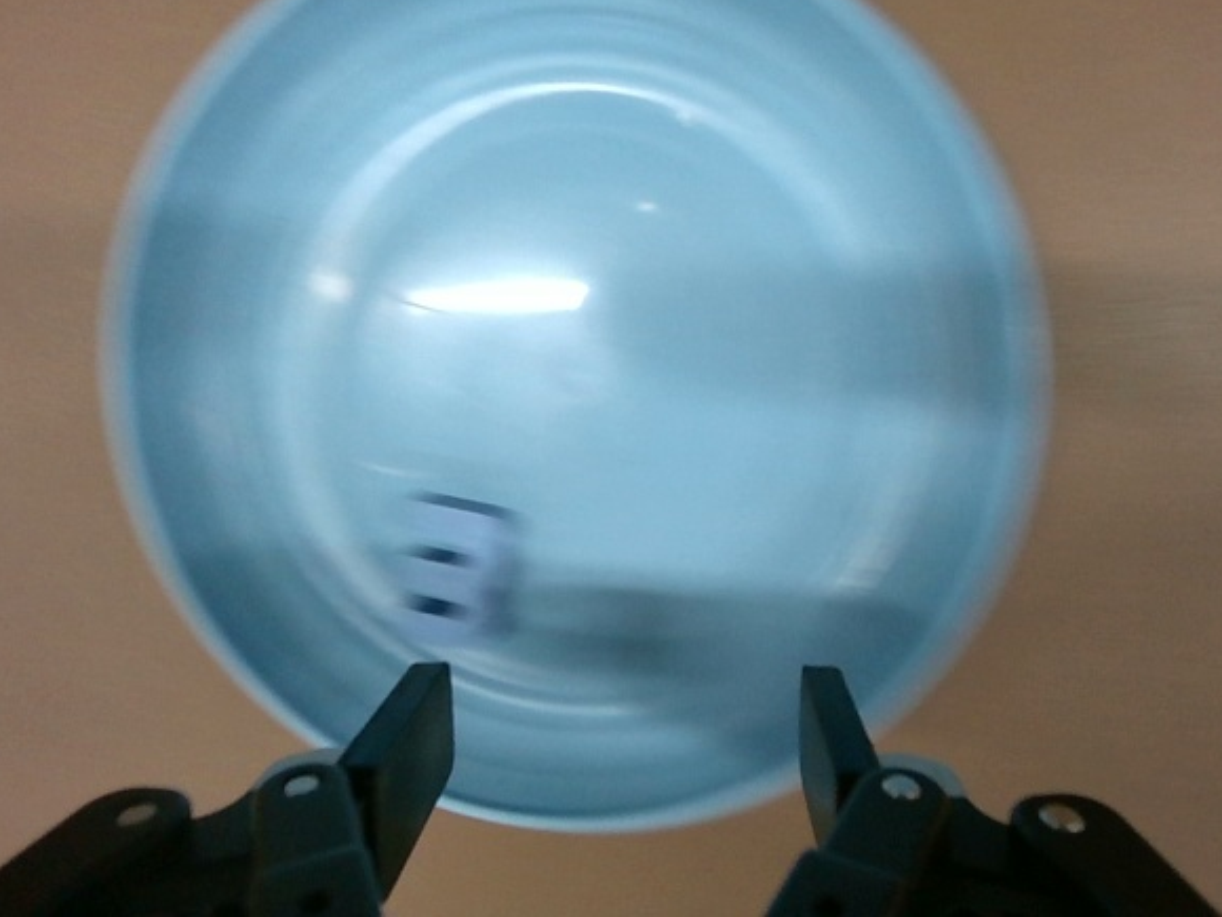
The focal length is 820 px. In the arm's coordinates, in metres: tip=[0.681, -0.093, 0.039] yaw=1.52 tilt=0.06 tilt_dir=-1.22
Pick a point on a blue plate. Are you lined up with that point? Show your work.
Blue plate: pixel (268, 159)
Going straight down, the gripper lands at: (641, 656)
Offset right in the picture ≈ -0.079 m
Offset up in the picture ≈ 0.119 m
Picture right, in the arm's axes = (cos(yaw), sin(yaw)) = (cos(1.52), sin(1.52)) = (0.051, 0.999)
Picture up, in the arm's axes = (-sin(yaw), cos(yaw)) = (-0.999, 0.051)
Move = offset right × picture right + offset up × picture up = -0.079 × (0.051, 0.999) + 0.119 × (-0.999, 0.051) = (-0.123, -0.073) m
New position = tip + move = (0.681, -0.093) + (-0.123, -0.073) = (0.558, -0.166) m
Length of the move = √((-0.123)² + (-0.073)²) = 0.143 m
Lined up (within 0.02 m)? 0.143 ≥ 0.02, so no
